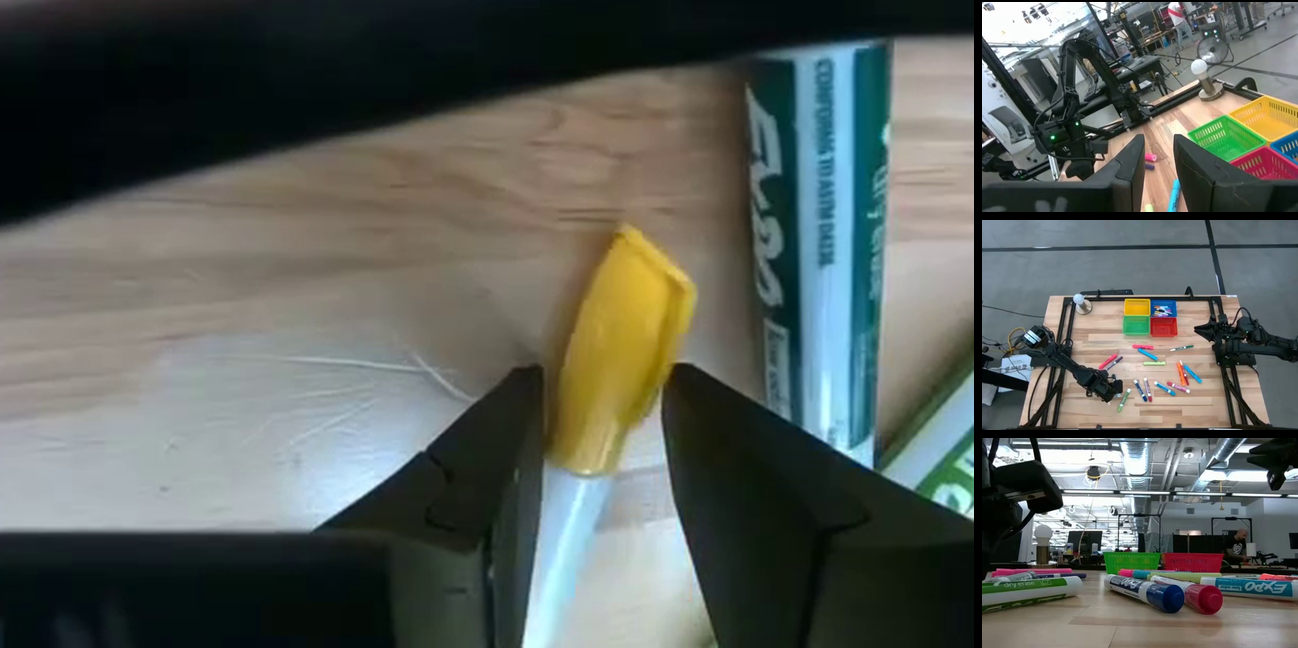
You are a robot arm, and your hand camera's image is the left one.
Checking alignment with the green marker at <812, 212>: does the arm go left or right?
right
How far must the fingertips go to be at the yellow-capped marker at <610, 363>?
0.5 in
